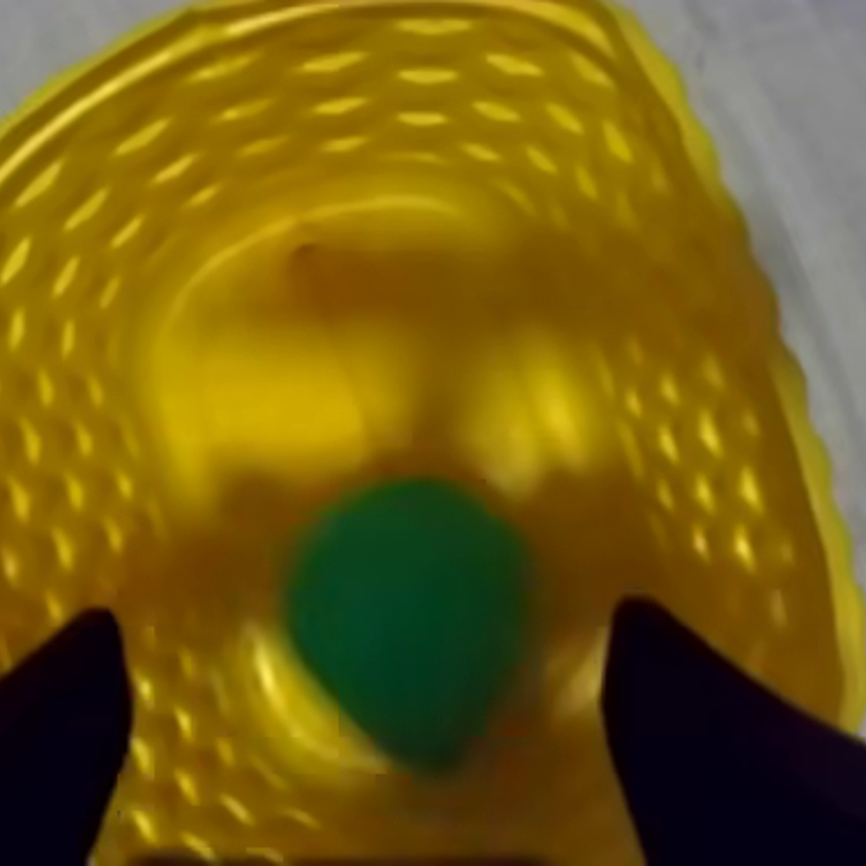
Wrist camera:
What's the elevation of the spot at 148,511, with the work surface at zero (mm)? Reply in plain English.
Relative to the work surface, the height of the spot at 148,511 is 18 mm.

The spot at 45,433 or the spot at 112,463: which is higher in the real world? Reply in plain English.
Of the spot at 45,433 and the spot at 112,463, the spot at 45,433 is higher.

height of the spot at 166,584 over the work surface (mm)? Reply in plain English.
Relative to the work surface, the height of the spot at 166,584 is 20 mm.

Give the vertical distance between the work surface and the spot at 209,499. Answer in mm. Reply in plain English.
Relative to the work surface, the height of the spot at 209,499 is 0 mm.

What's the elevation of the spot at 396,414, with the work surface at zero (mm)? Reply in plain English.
Relative to the work surface, the height of the spot at 396,414 is 0 mm.

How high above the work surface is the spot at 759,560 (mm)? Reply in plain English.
Measured up from the work surface, the spot at 759,560 is at 72 mm.

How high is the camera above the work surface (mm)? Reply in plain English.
The camera is 268 mm above the work surface.

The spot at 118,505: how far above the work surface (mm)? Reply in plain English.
Measured up from the work surface, the spot at 118,505 is at 32 mm.

